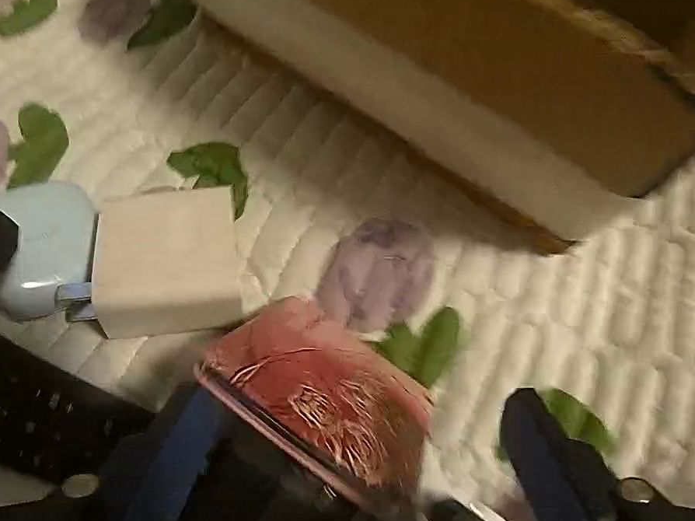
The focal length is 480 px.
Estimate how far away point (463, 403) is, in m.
0.169
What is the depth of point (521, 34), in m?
0.106
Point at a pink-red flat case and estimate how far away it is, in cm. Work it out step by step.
Location: (317, 391)
Edges: (237, 328), (419, 470)
Span in the image = sqrt((419 - 237)^2 + (470 - 328)^2) = 231 px
Actual span ≈ 6.5 cm
Distance = focal length * actual span / span in the image = 480 * 6.5 / 231 = 13.5 cm
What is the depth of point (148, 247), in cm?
14.9
